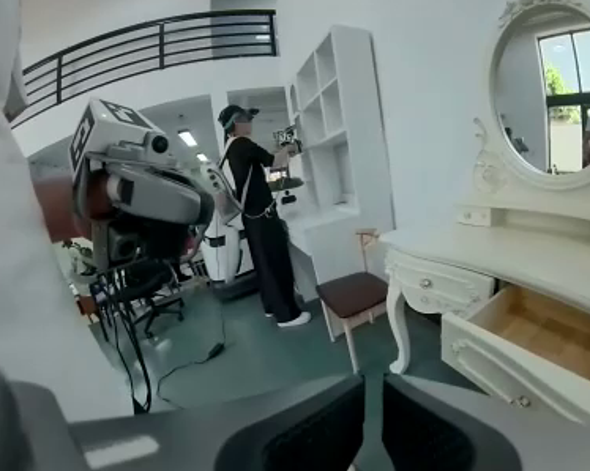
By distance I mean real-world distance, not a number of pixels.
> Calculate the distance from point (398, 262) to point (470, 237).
Around 0.27m
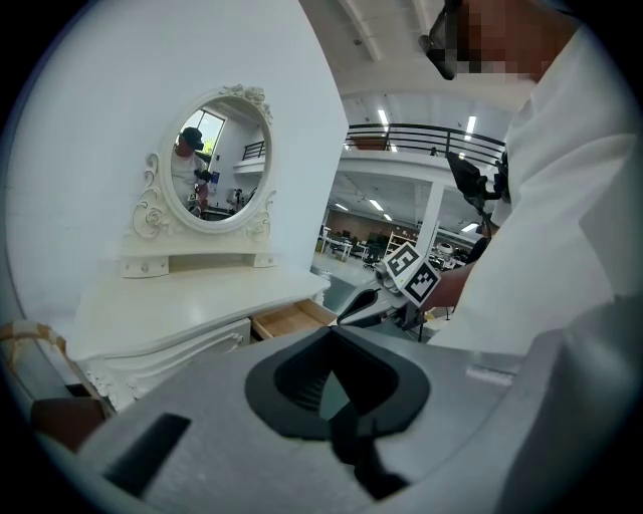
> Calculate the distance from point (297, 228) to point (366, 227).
Around 5.07m
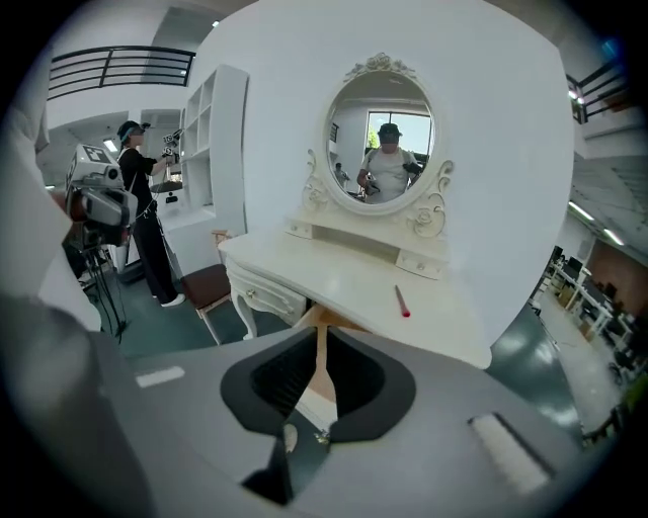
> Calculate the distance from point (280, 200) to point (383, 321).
Around 0.89m
